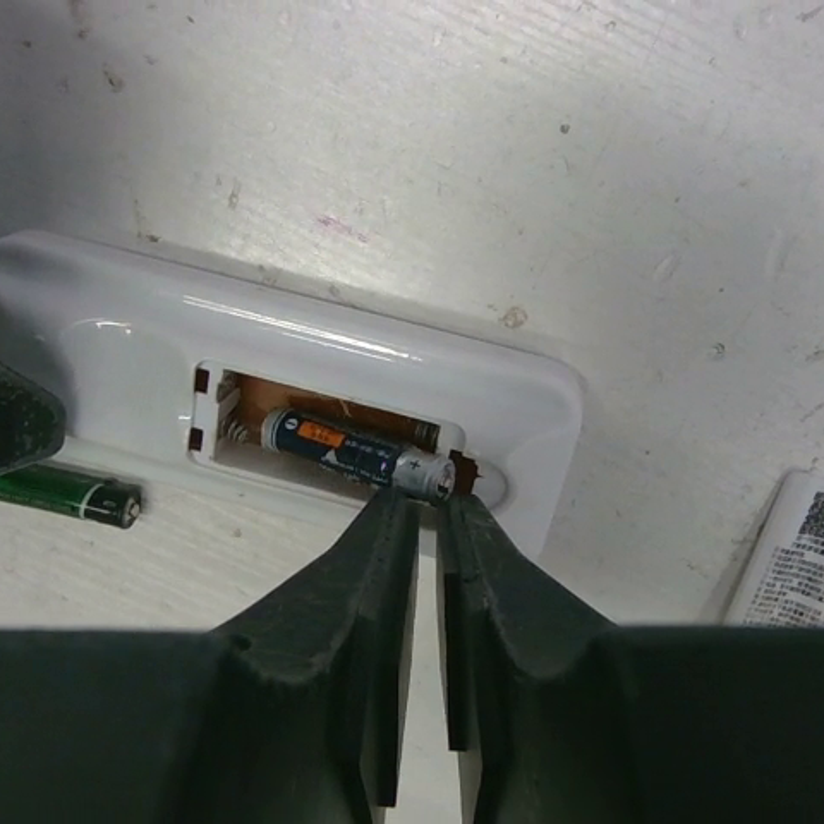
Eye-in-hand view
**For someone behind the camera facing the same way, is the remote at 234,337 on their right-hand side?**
No.

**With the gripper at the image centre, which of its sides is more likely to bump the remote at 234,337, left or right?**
Left.

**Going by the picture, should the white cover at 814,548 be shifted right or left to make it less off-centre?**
Left.

